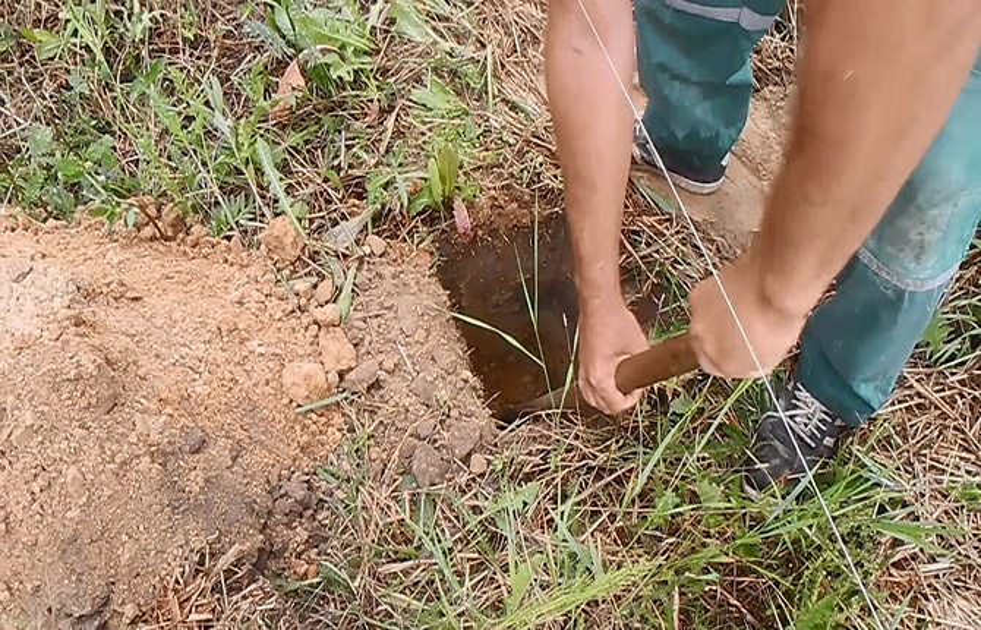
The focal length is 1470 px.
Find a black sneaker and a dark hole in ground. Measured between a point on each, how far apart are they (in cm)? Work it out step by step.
Black sneaker: pixel (781, 443), depth ≈ 241.5 cm
Dark hole in ground: pixel (508, 308), depth ≈ 264.7 cm
Offset in the image plane ≈ 49.6 cm
Depth offset = 264.7 - 241.5 = 23.2 cm
Distance = √(offset in the image plane² + depth offset²) = √(49.6² + 23.2²) = 54.8 cm
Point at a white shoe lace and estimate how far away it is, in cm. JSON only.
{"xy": [810, 418], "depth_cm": 239.9}
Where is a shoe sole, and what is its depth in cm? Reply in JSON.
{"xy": [680, 178], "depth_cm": 273.7}
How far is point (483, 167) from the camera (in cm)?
264.8
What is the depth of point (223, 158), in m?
2.569
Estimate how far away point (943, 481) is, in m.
2.449
